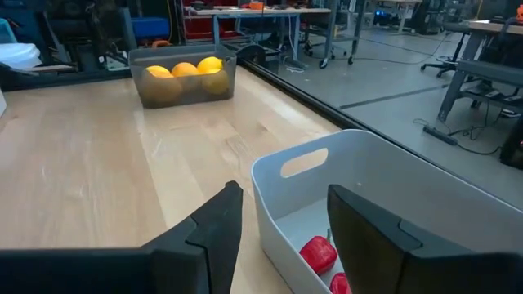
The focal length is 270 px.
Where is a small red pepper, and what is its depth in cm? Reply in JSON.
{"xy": [319, 253], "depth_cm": 20.9}
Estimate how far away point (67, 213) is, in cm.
27.1
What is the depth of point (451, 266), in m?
0.05
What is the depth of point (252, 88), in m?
0.60
